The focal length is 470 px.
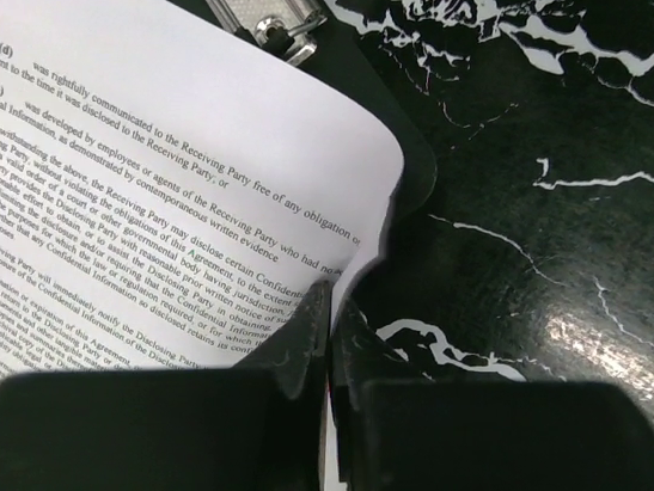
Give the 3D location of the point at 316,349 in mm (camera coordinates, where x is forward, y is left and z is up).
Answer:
(93, 2, -21)

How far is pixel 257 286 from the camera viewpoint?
0.17 meters

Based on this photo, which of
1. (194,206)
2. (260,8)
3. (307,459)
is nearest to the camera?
(307,459)

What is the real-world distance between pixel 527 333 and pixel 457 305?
0.084 feet

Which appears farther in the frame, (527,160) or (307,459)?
(527,160)

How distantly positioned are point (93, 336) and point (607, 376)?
0.19 m

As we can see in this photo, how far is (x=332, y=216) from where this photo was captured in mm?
167

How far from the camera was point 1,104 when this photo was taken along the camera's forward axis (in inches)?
6.89

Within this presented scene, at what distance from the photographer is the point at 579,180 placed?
16.0cm

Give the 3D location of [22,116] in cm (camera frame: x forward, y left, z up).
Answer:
(17.5, 11.4, 4.8)

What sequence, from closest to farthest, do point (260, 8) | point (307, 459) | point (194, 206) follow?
point (307, 459)
point (260, 8)
point (194, 206)

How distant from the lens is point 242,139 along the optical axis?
168 millimetres

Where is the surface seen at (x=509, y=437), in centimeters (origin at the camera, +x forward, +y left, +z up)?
(3.2, -1.3, -1.3)

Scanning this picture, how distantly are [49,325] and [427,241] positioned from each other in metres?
0.15

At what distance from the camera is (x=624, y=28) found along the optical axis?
0.16 metres

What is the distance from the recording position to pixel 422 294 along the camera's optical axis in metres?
0.17

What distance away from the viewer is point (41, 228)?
184 mm

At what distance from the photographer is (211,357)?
17.9 cm

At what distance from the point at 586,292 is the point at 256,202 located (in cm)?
11.9

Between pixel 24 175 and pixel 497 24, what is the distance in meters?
0.19

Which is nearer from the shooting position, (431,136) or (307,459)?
(307,459)

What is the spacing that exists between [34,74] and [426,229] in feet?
0.51
